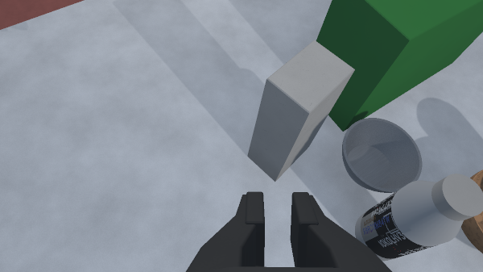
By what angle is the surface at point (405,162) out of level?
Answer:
about 66°
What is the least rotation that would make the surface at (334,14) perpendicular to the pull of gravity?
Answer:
about 90°
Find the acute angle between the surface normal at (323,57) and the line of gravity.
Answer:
about 0°
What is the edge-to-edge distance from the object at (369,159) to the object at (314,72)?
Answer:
about 1.1 in
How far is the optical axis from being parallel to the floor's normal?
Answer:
about 28°
